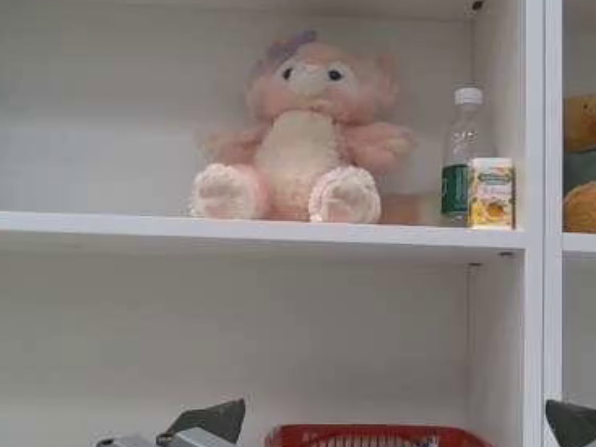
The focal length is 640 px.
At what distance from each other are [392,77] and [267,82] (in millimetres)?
156

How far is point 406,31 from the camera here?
884 mm

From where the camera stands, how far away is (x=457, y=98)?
29.16 inches

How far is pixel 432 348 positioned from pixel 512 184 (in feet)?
0.907

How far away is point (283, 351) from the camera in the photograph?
826 mm

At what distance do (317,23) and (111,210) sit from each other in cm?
37.2

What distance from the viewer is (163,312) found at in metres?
0.838

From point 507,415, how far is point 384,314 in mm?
237

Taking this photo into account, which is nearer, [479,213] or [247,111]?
[479,213]

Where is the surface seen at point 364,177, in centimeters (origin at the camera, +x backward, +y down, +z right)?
(-63.1, -4.4, 6.7)

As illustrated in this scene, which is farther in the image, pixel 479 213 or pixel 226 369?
pixel 226 369

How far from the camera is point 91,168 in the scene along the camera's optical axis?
0.868 meters

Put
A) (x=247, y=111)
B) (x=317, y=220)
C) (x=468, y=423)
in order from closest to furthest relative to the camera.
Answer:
(x=317, y=220) → (x=468, y=423) → (x=247, y=111)

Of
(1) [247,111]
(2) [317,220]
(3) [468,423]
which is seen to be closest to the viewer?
(2) [317,220]

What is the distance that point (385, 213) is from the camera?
78.5cm

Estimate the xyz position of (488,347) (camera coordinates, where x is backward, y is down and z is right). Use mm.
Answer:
(-718, 144, 222)

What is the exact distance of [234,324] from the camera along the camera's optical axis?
0.833m

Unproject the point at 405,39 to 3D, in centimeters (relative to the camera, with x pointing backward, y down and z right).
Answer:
(-88.3, -25.2, 14.9)

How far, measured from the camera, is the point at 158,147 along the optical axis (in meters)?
0.869

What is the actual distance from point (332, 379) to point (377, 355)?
6.7 cm

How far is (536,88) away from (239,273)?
431 millimetres

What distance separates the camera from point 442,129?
0.862 m
